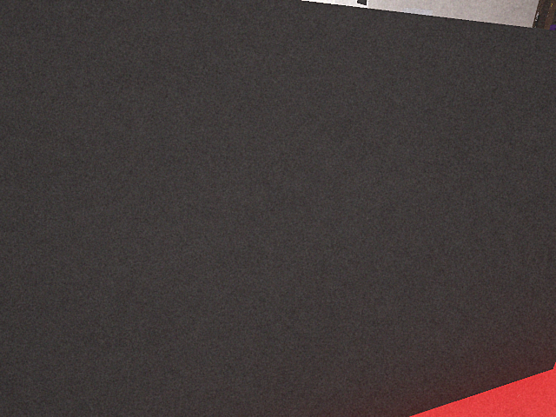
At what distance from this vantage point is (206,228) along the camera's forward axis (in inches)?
9.03

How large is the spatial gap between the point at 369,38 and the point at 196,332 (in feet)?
0.677

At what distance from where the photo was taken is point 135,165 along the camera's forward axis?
0.203m

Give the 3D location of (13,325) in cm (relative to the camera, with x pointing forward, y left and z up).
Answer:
(20.9, 14.0, -6.2)

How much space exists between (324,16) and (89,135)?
0.444 feet

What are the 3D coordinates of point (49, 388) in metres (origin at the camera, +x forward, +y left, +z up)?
(0.229, 0.132, -0.104)

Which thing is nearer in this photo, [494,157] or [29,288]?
[29,288]

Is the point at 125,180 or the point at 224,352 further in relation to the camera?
the point at 224,352

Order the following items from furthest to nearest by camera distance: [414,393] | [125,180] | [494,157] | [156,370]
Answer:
[414,393] > [494,157] > [156,370] > [125,180]

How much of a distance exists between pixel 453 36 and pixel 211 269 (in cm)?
20.7

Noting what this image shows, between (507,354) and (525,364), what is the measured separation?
4.1 centimetres

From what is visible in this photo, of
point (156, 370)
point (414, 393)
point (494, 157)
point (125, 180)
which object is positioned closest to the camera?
point (125, 180)

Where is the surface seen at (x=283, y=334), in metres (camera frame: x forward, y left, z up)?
(0.280, -0.004, -0.089)

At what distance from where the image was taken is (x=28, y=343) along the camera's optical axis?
215mm

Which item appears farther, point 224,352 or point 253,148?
point 224,352

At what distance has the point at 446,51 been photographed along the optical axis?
0.247 metres

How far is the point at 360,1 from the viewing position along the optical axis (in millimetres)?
395

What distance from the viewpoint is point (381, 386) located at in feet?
1.121

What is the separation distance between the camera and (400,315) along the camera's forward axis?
0.318 meters

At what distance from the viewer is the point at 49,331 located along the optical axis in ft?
0.712

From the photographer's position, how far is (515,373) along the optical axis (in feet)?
1.370

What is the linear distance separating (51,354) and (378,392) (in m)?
0.258

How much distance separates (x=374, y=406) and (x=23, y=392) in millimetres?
270
